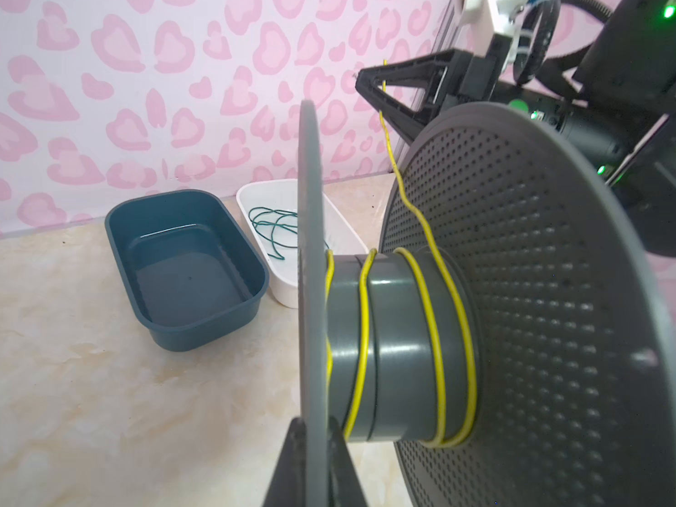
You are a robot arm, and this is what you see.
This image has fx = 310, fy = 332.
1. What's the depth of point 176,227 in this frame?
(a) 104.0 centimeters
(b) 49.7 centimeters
(b)
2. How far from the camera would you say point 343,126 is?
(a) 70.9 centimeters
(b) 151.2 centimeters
(a)
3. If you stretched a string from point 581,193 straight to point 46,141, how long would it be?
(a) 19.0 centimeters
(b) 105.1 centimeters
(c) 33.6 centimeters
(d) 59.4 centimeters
(d)
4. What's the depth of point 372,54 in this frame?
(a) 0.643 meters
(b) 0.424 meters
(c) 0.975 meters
(a)
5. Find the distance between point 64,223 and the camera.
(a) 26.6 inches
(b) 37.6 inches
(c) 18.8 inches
(c)
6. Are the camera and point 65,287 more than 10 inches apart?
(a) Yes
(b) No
(a)
